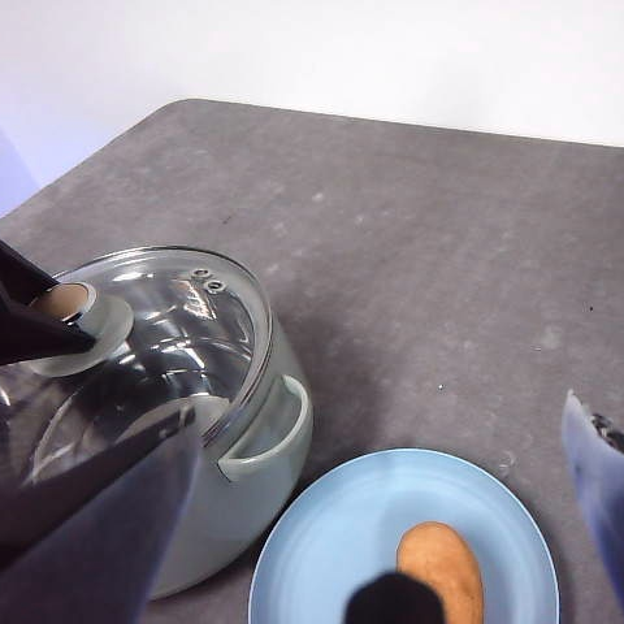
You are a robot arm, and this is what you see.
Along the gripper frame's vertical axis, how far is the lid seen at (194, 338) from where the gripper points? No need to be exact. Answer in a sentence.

The gripper's vertical error to the lid seen at (194, 338), expressed in its own frame, is 124 mm down.

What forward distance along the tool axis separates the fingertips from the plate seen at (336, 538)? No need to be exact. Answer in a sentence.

In the pointing direction, the distance still to close between the jaws and the plate seen at (336, 538) is 225 mm.

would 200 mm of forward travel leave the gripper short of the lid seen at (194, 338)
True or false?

True

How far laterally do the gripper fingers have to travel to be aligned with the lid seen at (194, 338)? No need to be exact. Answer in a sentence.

The left/right displacement of the lid seen at (194, 338) relative to the tool tip is 156 mm to the left.

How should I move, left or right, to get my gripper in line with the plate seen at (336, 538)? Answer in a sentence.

The lateral correction needed for the plate seen at (336, 538) is to the left.

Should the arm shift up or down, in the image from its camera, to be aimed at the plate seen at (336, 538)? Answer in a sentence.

For the fingers to point right at the plate seen at (336, 538), the wrist-cam view says move down.

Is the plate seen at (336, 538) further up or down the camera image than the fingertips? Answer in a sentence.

In the camera image, the plate seen at (336, 538) appears further down.

